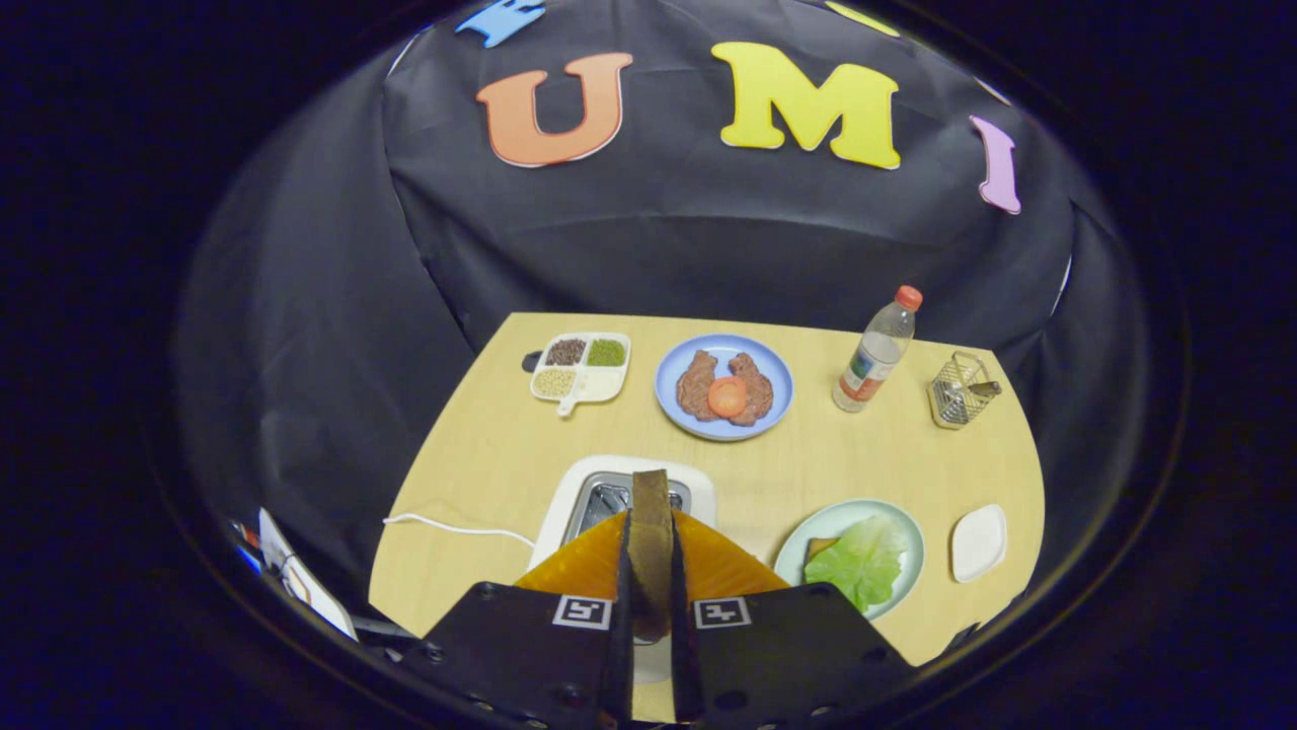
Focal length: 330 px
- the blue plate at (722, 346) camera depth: 54.3 centimetres
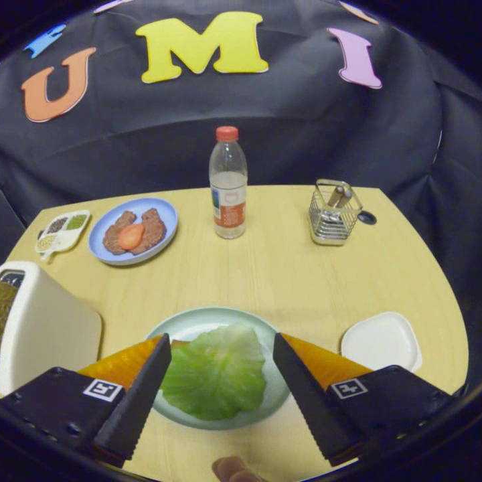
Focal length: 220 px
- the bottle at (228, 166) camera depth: 30.8 centimetres
